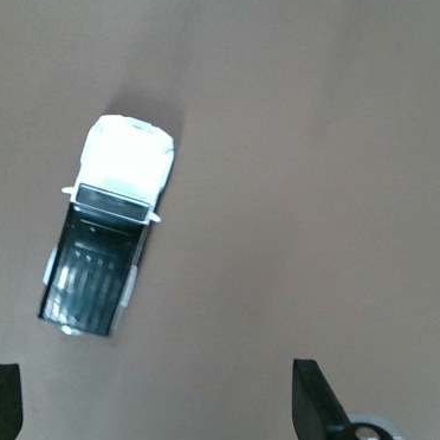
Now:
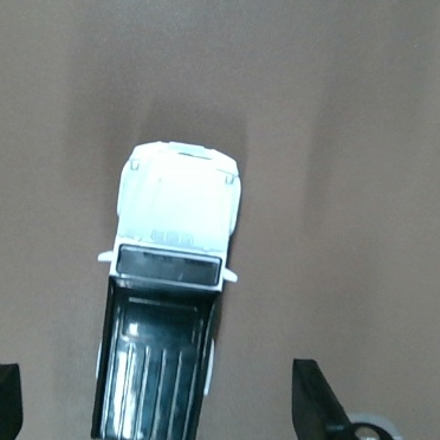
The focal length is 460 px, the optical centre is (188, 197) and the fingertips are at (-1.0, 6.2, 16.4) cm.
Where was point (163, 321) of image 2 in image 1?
[103, 239]
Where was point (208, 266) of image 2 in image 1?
[140, 208]
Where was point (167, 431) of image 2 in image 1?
[94, 319]
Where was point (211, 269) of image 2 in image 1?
[142, 210]
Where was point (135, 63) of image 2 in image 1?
[110, 54]
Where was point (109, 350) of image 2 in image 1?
[61, 253]
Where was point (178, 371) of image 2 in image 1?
[107, 277]
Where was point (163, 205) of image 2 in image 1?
[115, 160]
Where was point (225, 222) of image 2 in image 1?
[158, 180]
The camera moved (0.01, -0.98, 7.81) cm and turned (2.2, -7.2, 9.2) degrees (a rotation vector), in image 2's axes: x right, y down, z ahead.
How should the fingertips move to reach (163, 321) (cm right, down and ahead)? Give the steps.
Same point in image 1: (103, 239)
Lens distortion: small
Without the rotation = (103, 239) rotated by (-2.2, 7.2, -9.2) degrees = (170, 264)
Shift in y = 264 - 321 = -57 px
Pixels from centre = 264 - 197 = 67 px
Depth = (focal length · move down - pixels from centre · move ahead) / shift = (460 · (-0.98) - 67 · 7.81) / (-57) = (-450.8 - 523.27) / (-57) = -974.07 / (-57) = 17.1 cm
Right of the camera = (x - centre x) · depth / focal length = (163 - 188) · 17.1 / 460 = -0.9 cm
Down from the camera = (y - centre y) · depth / focal length = (321 - 197) · 17.1 / 460 = 4.6 cm
From the fingertips = (right, down, depth) - fingertips = (-0.9, 4.6, 17.1) - (-1.0, 6.2, 16.4) = (0.1, -1.6, 0.7) cm
Would closing now pinch that exact spot? maybe
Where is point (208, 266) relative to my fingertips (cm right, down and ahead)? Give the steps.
Same point in image 1: (140, 208)
Lens distortion: small
Without the rotation = (140, 208) rotated by (-2.2, 7.2, -9.2) degrees = (201, 228)
Shift in y = 228 - 266 = -38 px
Pixels from centre = 228 - 197 = 31 px
Depth = (focal length · move down - pixels from centre · move ahead) / shift = (460 · (-0.98) - 31 · 7.81) / (-38) = (-450.8 - 242.11) / (-38) = -692.91 / (-38) = 18.2 cm
Right of the camera = (x - centre x) · depth / focal length = (208 - 188) · 18.2 / 460 = 0.8 cm
Down from the camera = (y - centre y) · depth / focal length = (266 - 197) · 18.2 / 460 = 2.7 cm
From the fingertips = (right, down, depth) - fingertips = (0.8, 2.7, 18.2) - (-1.0, 6.2, 16.4) = (1.8, -3.5, 1.8) cm
Would closing now pinch that exact spot? no
